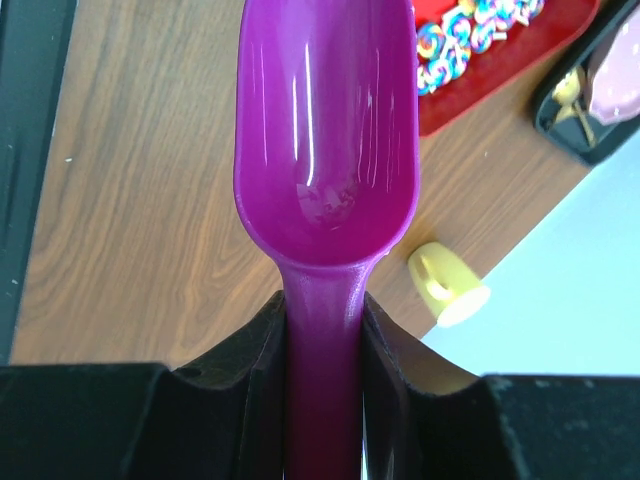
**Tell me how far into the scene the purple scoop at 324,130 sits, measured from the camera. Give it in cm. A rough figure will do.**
13

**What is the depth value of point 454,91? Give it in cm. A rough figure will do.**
36

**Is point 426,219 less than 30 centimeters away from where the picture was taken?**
No

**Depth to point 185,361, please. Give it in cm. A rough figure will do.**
54

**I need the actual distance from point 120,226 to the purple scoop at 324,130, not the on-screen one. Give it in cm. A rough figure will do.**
29

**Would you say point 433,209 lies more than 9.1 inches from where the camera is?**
Yes

